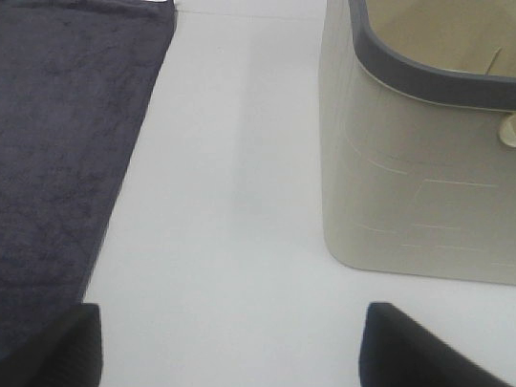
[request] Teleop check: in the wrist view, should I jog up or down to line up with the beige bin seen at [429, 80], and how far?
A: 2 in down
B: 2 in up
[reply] B
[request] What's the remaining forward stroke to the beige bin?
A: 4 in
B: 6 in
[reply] B
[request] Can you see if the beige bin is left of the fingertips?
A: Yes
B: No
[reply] B
